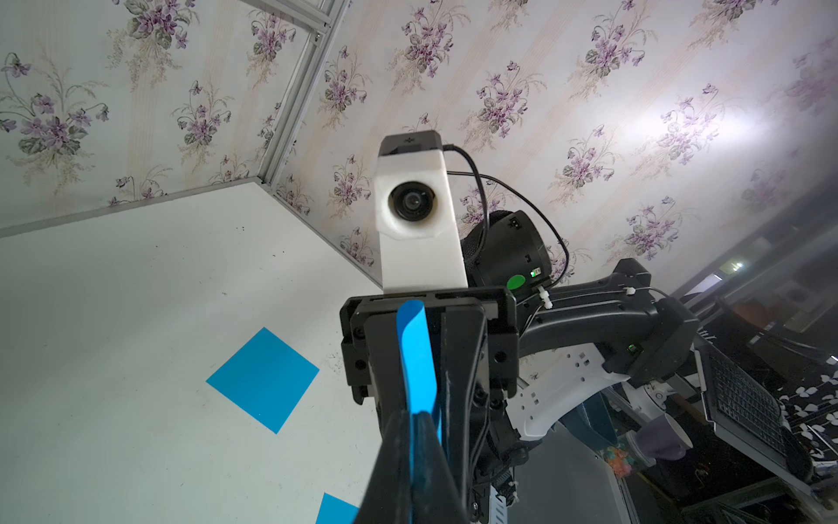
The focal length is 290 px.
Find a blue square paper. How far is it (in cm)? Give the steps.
Position in the image: (266, 377)
Edge pixels: (234, 354), (298, 402)
Size in the image = √((298 − 234)² + (402 − 354)²) = 80 px
Real size ≈ 11.9 cm
Distance from the camera = focal length × real size ÷ size in the image = 290 × 11.9 ÷ 80 = 43.1 cm
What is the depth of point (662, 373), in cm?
36.4
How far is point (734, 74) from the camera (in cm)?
57.8
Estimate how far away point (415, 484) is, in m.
0.07
